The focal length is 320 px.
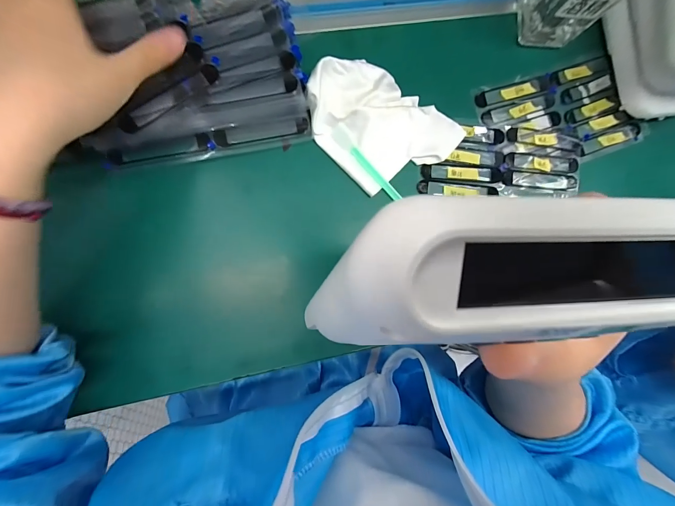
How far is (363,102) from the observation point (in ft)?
0.93

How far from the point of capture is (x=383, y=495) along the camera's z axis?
0.625 feet

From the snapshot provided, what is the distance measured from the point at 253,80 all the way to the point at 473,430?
0.29 meters

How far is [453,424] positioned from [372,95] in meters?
0.27

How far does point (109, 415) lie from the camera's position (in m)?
0.48

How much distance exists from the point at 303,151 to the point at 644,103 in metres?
0.33

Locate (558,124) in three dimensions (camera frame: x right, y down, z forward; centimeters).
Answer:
(22.1, -12.9, 31.6)

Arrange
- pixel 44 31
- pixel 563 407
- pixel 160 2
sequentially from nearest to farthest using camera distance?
pixel 44 31 < pixel 160 2 < pixel 563 407

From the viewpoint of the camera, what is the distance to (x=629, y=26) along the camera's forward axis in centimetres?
29.1

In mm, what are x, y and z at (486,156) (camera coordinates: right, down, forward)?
(145, -94, 307)

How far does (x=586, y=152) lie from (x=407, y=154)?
0.623ft

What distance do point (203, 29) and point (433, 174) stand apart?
22.4cm

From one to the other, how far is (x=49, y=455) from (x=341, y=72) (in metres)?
0.35

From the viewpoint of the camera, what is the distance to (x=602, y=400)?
9.82 inches

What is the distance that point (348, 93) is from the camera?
0.28 m

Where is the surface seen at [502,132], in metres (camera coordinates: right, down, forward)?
(0.163, -0.118, 0.310)

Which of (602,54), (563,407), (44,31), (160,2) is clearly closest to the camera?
(44,31)

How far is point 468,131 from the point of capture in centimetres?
30.4

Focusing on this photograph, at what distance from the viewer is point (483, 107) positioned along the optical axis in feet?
1.02

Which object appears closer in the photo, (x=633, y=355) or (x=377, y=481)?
(x=377, y=481)

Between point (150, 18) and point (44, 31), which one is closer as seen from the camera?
point (44, 31)

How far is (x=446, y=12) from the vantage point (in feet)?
1.02

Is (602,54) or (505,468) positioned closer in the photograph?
(505,468)
